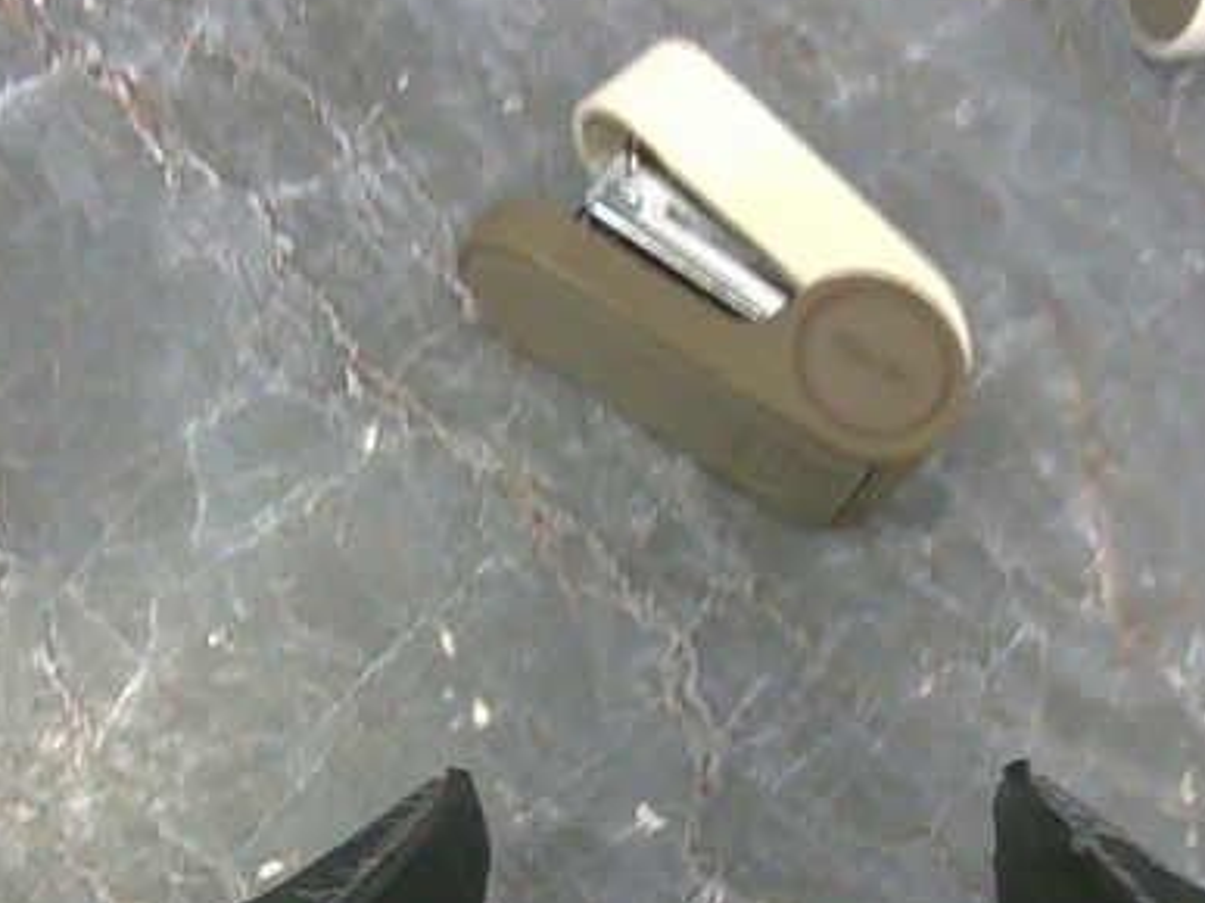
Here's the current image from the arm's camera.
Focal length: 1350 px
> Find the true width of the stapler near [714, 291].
5.7 cm
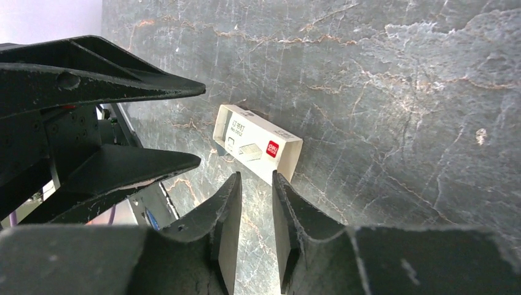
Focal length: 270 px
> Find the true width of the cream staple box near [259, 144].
3.2 cm
